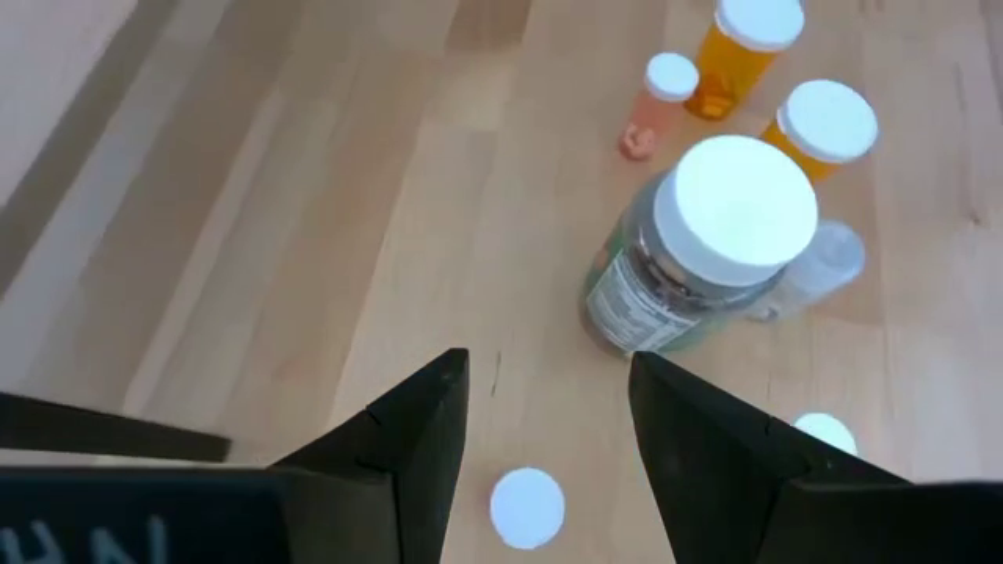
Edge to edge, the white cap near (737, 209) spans 53 mm.
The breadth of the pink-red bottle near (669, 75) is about 24 mm.
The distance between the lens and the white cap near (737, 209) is 163 mm.
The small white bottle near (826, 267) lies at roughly 223 mm from the camera.
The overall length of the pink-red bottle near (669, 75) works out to 61 mm.
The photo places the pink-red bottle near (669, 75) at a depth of 249 mm.
